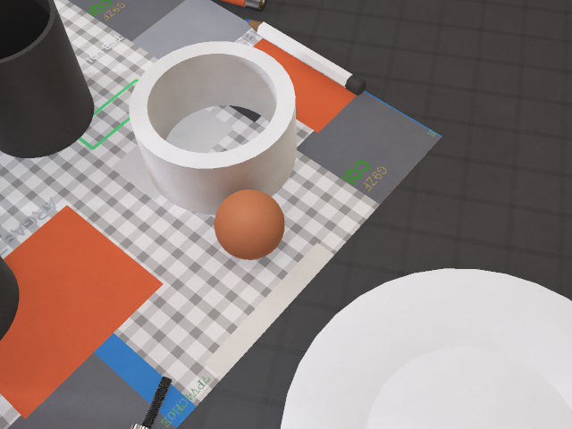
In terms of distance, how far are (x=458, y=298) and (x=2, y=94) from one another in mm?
280

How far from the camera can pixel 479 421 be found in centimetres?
34.8

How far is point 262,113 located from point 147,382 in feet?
0.62

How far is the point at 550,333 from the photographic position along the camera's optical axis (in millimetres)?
364

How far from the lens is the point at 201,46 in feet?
1.41

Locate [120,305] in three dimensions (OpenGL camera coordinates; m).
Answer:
(-0.093, -0.051, -0.392)

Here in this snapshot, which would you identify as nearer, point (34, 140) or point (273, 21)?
point (34, 140)

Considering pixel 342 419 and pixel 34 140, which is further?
pixel 34 140

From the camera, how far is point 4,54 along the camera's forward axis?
0.46 metres

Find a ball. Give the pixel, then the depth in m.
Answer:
(249, 224), 0.374 m

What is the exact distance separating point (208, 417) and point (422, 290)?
0.13 meters

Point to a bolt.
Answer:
(155, 405)

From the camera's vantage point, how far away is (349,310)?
1.216 ft

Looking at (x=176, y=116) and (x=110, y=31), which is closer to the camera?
(x=176, y=116)

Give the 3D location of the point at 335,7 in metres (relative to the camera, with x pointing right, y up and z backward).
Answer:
(0.037, 0.153, -0.514)

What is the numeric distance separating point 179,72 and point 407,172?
0.15 meters

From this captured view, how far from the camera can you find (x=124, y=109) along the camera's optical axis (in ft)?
1.53

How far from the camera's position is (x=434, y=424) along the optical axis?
0.35 metres

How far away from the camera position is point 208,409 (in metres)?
0.36
